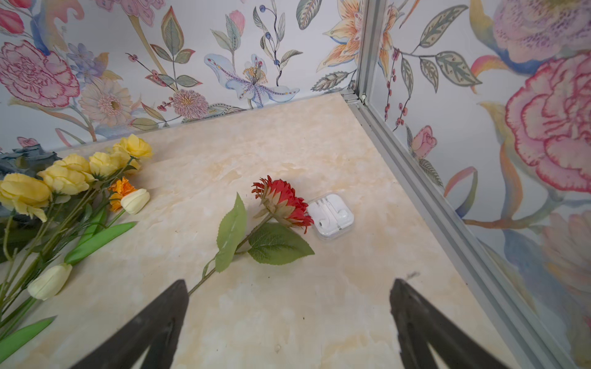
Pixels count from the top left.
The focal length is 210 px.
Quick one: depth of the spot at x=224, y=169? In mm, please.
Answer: 417 mm
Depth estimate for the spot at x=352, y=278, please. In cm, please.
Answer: 26.4 cm
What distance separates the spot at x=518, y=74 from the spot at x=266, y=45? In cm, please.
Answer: 43.9 cm
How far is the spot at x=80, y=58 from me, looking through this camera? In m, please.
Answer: 0.442 m
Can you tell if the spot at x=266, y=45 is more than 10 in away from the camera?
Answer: Yes
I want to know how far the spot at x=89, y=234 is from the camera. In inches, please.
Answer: 13.1 in
